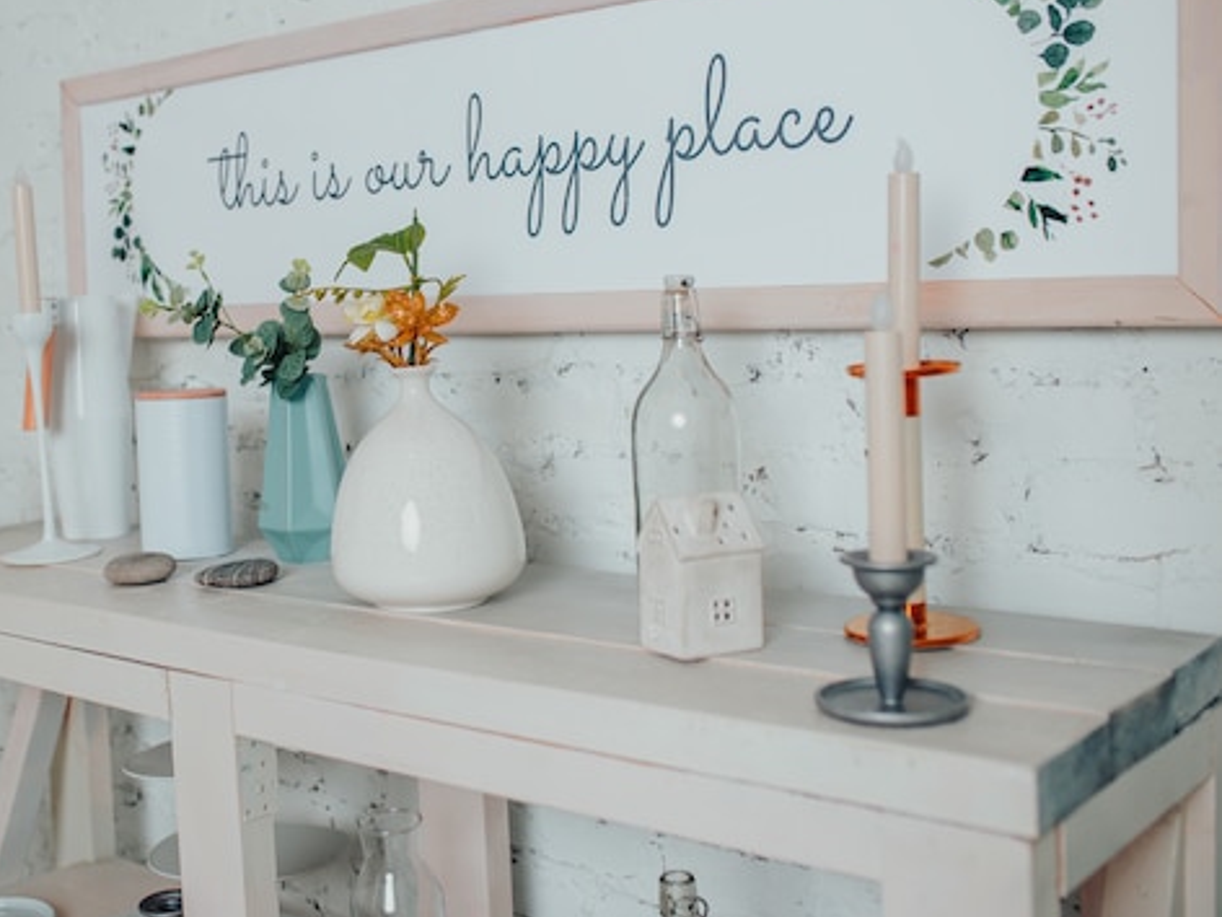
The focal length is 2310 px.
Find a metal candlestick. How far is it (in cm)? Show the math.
Location: (917, 604)
Edges: (912, 369), (925, 648)
Size in the image = √((925 - 912)² + (648 - 369)²) = 279 px
Physical size ≈ 18.3 cm
Distance = focal length · physical size / size in the image = 2310 · 18.3 / 279 = 151.5 cm
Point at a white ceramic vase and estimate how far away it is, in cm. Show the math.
Location: (425, 511)
Edges: (407, 369), (436, 610)
Size in the image = √((436 - 407)² + (610 - 369)²) = 243 px
Physical size ≈ 17.5 cm
Distance = focal length · physical size / size in the image = 2310 · 17.5 / 243 = 166.4 cm
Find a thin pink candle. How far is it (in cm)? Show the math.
Location: (884, 439)
Edges: (881, 294), (886, 560)
Size in the image = √((886 - 881)² + (560 - 294)²) = 266 px
Physical size ≈ 15.9 cm
Distance = focal length · physical size / size in the image = 2310 · 15.9 / 266 = 138.1 cm
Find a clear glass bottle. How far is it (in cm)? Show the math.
Location: (682, 413)
Edges: (679, 496), (684, 275)
Size in the image = √((684 - 679)² + (496 - 275)²) = 221 px
Physical size ≈ 15.5 cm
Distance = focal length · physical size / size in the image = 2310 · 15.5 / 221 = 162.0 cm
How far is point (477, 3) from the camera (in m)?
1.860
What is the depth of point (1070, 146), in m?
1.558
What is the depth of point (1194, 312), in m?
1.513
